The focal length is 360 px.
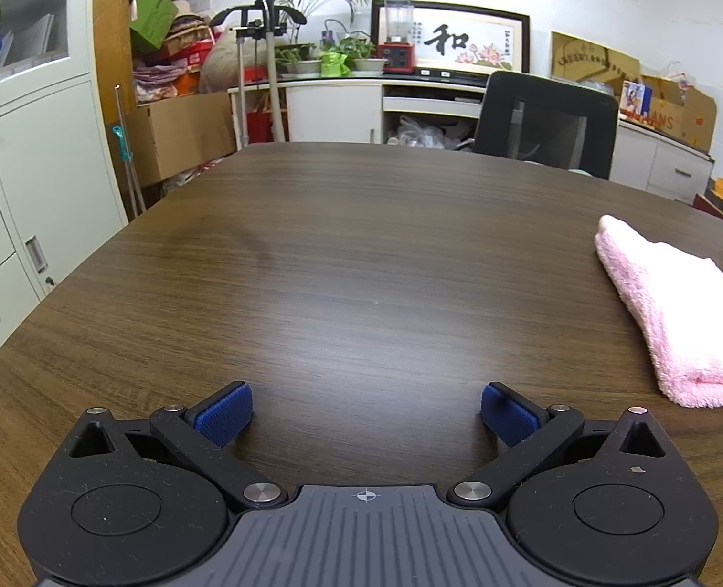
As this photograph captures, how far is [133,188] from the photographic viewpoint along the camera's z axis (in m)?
1.013

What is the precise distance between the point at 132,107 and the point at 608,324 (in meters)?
1.860

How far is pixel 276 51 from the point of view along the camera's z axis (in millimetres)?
1308

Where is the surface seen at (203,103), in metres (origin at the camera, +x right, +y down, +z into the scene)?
(-0.686, -0.824, 1.273)

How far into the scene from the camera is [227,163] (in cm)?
46.8

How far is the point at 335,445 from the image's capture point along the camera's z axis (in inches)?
5.38

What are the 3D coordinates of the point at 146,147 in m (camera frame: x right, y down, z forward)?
(-0.828, -0.566, 1.107)

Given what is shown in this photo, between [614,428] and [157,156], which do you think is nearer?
[614,428]

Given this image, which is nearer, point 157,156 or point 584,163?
point 584,163

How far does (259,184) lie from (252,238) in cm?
13.2

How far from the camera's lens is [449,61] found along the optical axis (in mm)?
1551

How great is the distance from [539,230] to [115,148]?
1.311 metres

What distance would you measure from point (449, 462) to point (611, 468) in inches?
3.20

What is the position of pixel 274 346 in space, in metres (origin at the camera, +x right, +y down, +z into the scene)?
(-0.046, 0.027, 0.182)

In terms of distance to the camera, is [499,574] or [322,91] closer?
[499,574]

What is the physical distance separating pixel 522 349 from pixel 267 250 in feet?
0.619

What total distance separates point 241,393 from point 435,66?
6.426 ft

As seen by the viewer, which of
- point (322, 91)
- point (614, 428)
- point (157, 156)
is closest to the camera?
point (614, 428)

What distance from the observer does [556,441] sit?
74mm

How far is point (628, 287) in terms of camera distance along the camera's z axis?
7.62 inches

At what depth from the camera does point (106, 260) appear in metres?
0.263

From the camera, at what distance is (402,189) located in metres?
0.359

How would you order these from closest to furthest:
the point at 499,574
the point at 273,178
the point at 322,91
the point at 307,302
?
the point at 499,574
the point at 307,302
the point at 273,178
the point at 322,91
